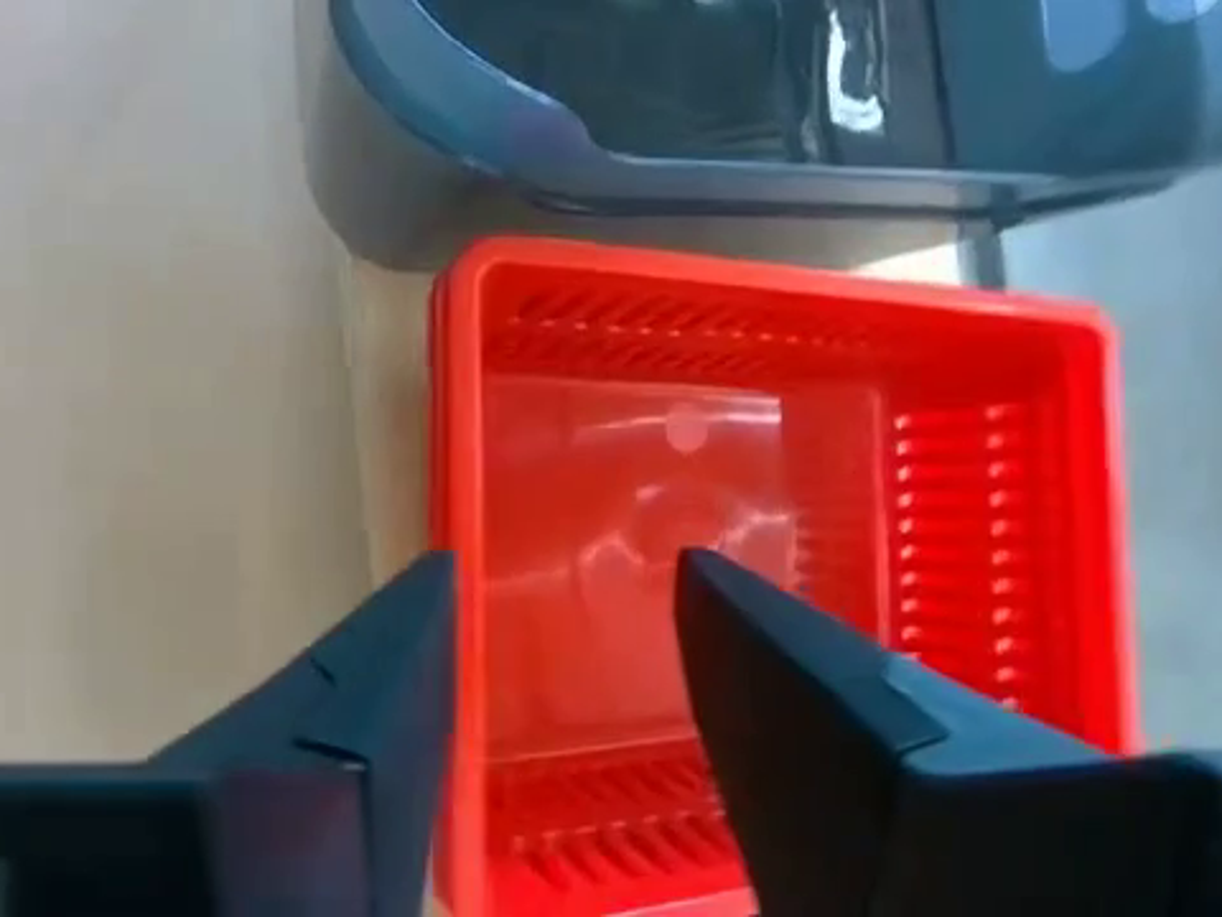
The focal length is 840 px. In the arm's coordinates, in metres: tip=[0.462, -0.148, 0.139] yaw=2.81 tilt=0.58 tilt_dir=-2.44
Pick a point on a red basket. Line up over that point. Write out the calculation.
Red basket: pixel (833, 424)
Going straight down, the gripper lands at: (399, 586)
Gap right in the image ≈ 0.120 m
Gap up in the image ≈ 0.048 m
Image right, in the arm's axes = (cos(yaw), sin(yaw)) = (cos(2.81), sin(2.81)) = (-0.946, 0.326)
Image up, in the arm's axes = (-sin(yaw), cos(yaw)) = (-0.326, -0.946)
Move = gap right × image right + gap up × image up = 0.120 × (-0.946, 0.326) + 0.048 × (-0.326, -0.946) = (-0.129, -0.006) m
New position = tip + move = (0.462, -0.148) + (-0.129, -0.006) = (0.333, -0.154) m
Distance to move = √((-0.129)² + (-0.006)²) = 0.129 m
Lined up to begin with (within 0.02 m)? 0.129 ≥ 0.02, so no
